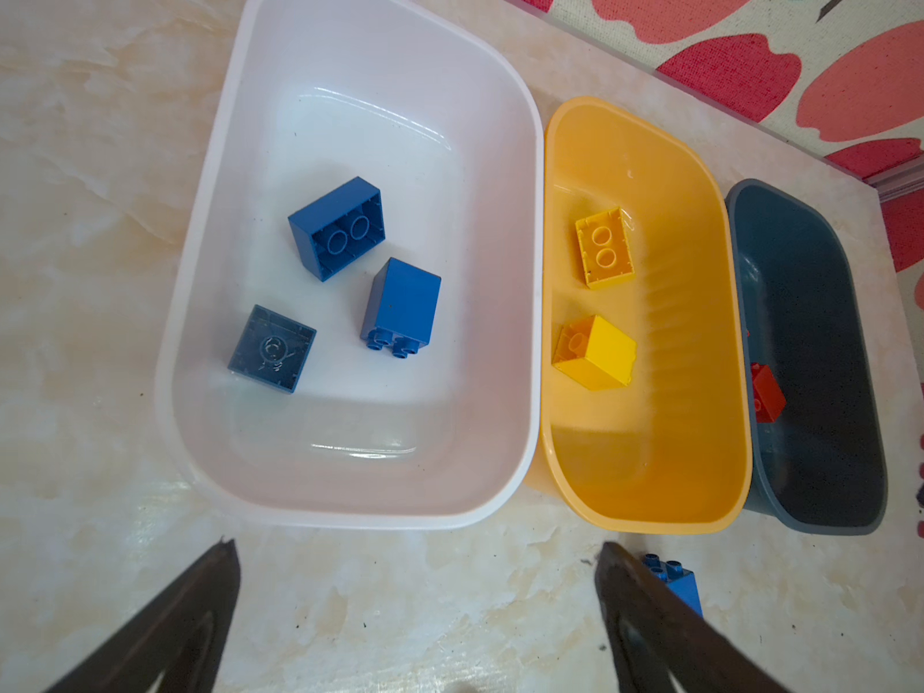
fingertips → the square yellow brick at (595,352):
7.9 in
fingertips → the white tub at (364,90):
10.0 in
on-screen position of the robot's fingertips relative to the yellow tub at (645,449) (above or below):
below
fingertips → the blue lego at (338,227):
6.4 in
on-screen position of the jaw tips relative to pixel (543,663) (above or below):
above
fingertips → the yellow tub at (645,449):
10.5 in
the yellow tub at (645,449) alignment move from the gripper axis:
right by 7.0 in, down by 4.5 in
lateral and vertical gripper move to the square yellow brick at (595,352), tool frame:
right by 4.7 in, down by 1.3 in
